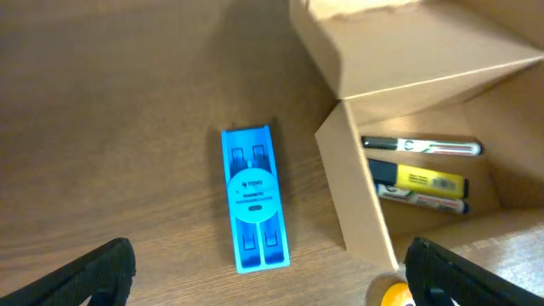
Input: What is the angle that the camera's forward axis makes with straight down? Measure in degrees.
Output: 12°
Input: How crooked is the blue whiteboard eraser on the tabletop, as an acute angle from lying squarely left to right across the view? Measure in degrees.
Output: 82°
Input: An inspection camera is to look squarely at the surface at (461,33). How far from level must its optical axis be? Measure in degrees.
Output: 60°
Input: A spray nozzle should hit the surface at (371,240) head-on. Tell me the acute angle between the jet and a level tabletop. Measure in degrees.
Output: 0°
